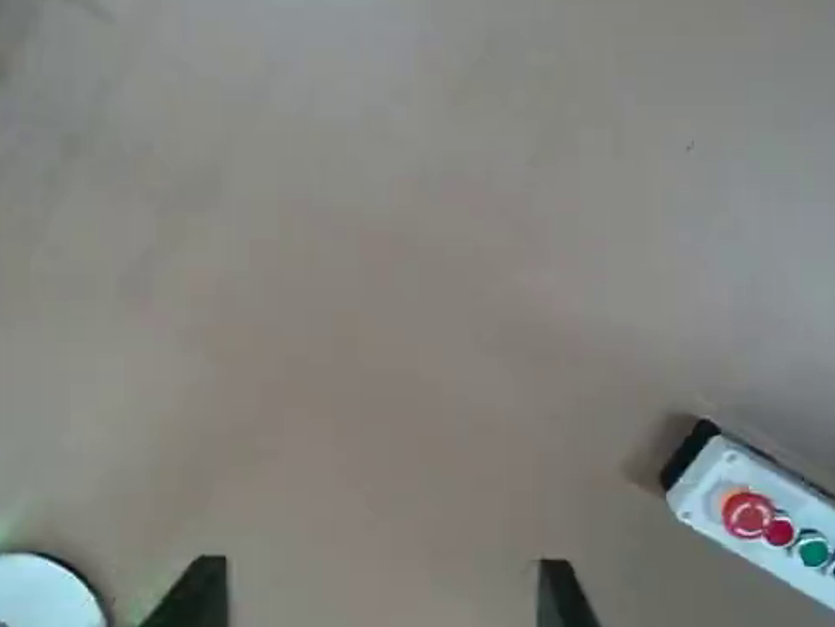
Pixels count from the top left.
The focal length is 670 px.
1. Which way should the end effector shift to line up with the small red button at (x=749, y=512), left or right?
Should be right.
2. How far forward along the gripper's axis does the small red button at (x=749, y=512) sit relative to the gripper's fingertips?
Estimated 13.5in.
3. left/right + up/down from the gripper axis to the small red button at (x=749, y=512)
Shift 9.9in right and 4.2in down.
